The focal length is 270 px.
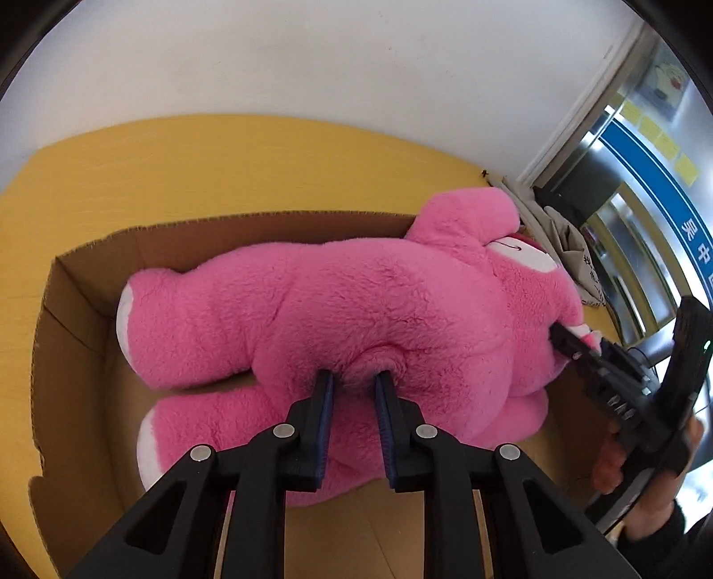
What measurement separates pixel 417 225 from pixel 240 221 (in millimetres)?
126

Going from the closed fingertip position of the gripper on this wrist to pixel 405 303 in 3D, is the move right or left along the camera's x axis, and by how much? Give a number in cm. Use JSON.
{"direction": "right", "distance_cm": 2.4}

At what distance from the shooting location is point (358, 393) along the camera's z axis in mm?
119

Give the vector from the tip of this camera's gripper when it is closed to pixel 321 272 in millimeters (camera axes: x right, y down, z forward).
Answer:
(-15, -52, 2)

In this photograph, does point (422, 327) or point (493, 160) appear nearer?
point (422, 327)

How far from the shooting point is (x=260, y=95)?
1.215ft

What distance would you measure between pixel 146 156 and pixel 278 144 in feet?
0.686

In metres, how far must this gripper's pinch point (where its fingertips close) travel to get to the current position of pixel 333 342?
0.024

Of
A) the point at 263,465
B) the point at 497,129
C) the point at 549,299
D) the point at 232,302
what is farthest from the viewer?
the point at 497,129

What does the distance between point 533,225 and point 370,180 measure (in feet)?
1.186

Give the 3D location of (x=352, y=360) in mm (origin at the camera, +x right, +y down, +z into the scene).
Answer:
(0, 23, 118)

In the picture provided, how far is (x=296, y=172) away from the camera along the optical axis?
0.334 meters

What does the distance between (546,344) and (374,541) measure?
0.197 metres

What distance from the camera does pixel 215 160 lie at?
30.0 cm

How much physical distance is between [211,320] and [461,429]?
0.480ft

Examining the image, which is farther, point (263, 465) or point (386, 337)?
point (386, 337)

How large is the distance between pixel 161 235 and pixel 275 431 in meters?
0.134

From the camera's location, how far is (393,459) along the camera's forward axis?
0.069m

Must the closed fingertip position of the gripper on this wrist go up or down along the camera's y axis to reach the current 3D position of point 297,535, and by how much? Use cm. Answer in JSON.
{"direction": "down", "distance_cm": 11.6}

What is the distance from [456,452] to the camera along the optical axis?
65mm

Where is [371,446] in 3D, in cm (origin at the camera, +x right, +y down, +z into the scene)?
(0.9, 6.5, 11.6)

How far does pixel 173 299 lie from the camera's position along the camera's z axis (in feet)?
0.442

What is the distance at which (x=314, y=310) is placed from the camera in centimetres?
12.3

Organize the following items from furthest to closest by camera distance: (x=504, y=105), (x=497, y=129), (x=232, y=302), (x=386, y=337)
(x=497, y=129) > (x=504, y=105) > (x=232, y=302) > (x=386, y=337)

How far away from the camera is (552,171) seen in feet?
2.050

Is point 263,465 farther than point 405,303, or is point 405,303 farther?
point 405,303

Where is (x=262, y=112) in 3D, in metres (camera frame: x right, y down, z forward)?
(-0.173, -0.370, 0.404)
